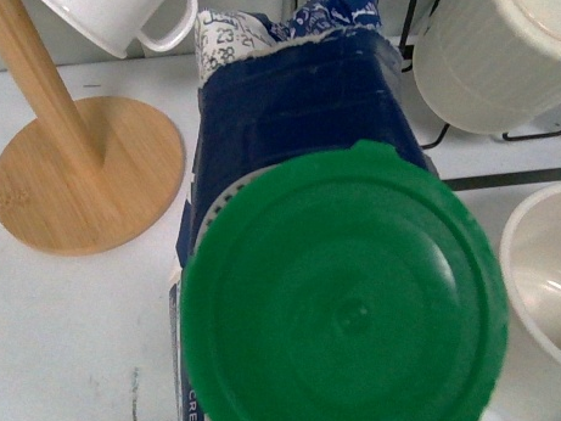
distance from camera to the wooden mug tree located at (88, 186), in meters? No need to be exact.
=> About 0.30 meters
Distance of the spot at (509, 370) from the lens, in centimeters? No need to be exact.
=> About 21 centimeters
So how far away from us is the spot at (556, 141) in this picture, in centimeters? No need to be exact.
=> About 34 centimeters
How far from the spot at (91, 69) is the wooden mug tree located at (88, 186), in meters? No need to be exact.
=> About 0.13 meters
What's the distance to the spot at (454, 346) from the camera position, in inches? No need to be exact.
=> About 2 inches
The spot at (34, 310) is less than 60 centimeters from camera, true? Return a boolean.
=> True
